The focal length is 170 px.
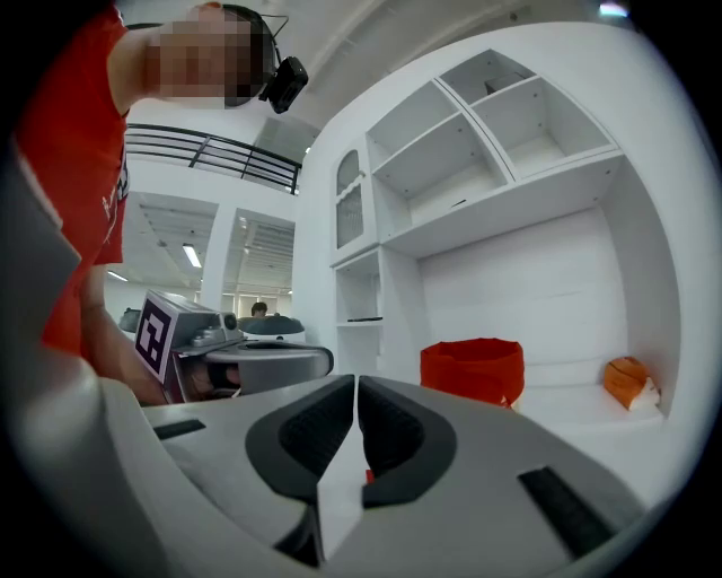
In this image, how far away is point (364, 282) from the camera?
801 mm

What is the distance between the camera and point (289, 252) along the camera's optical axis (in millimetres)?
3155

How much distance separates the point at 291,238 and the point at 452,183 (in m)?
2.718

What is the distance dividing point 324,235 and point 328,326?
75.3 centimetres

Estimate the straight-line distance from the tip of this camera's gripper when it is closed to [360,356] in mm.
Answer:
646

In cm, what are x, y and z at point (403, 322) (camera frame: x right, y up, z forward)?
(13.2, -10.9, 53.0)

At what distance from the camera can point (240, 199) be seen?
1.680 m

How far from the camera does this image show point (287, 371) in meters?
0.108

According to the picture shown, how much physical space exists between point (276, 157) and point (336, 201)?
2.599 m

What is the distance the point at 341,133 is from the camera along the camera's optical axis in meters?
1.419

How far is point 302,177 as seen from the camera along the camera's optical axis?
86.70 inches

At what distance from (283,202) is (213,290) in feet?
4.722

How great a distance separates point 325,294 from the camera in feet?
4.157

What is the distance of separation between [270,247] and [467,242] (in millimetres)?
3217

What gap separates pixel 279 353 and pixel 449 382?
0.217m

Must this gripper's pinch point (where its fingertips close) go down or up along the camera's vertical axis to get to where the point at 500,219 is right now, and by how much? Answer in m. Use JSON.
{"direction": "up", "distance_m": 0.236}

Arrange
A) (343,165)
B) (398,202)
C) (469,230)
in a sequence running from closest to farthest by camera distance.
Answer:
(469,230) < (398,202) < (343,165)

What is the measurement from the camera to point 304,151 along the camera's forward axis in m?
2.647

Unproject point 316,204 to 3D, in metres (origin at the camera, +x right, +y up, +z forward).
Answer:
(-0.463, 0.848, 1.606)

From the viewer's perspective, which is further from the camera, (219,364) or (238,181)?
(238,181)

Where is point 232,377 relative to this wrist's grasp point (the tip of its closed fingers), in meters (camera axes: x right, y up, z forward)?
(-0.086, -0.011, -0.009)

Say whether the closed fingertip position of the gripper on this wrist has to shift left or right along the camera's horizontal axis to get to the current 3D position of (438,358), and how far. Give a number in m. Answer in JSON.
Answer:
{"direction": "right", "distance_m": 0.119}

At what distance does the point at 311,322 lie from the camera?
1411 mm

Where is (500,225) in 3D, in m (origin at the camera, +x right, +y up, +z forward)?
(0.393, 0.179, 0.391)

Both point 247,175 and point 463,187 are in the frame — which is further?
point 247,175

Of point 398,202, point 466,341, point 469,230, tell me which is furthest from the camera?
point 398,202

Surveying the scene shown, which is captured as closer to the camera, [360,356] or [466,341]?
[466,341]
